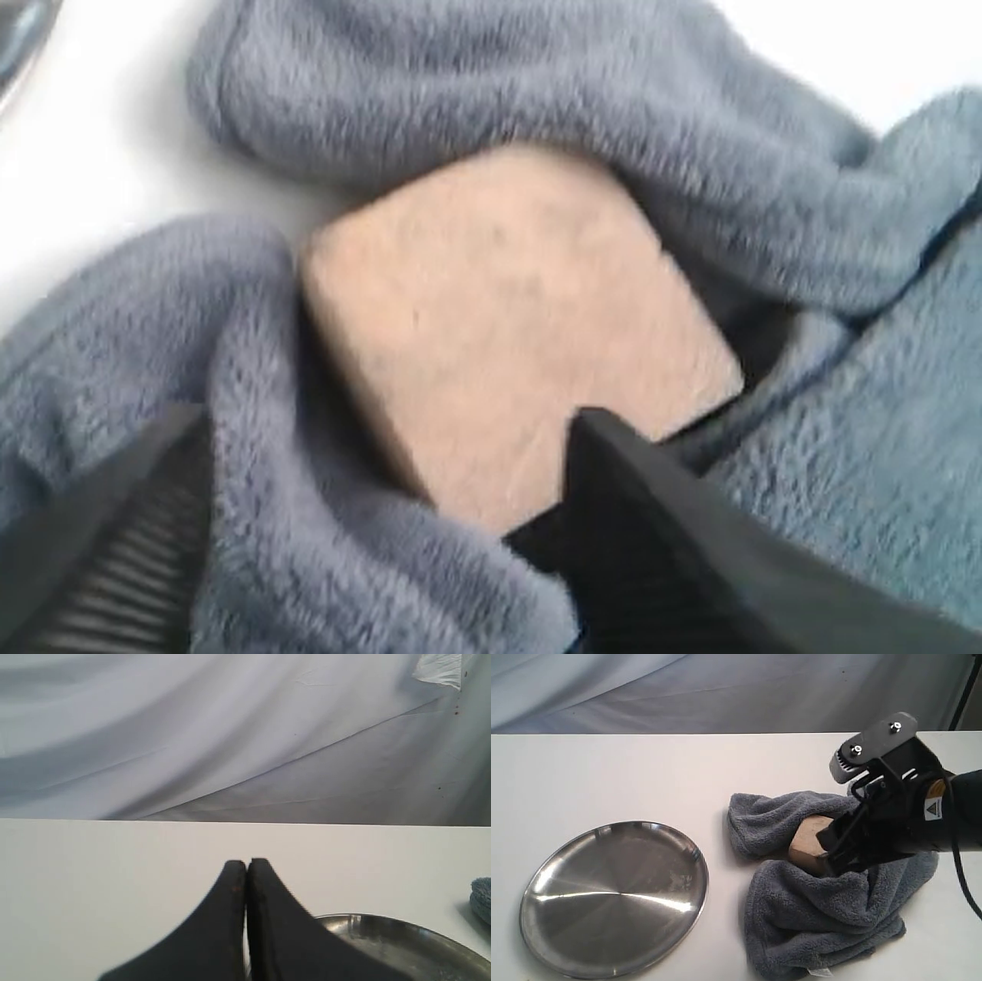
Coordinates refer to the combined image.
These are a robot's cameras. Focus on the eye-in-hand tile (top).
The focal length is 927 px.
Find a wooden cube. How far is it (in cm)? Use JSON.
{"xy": [511, 327], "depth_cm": 21.3}
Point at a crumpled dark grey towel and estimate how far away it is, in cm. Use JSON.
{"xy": [570, 35], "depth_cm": 24.1}
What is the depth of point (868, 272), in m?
0.22
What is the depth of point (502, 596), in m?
0.18
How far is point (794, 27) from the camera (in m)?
0.34
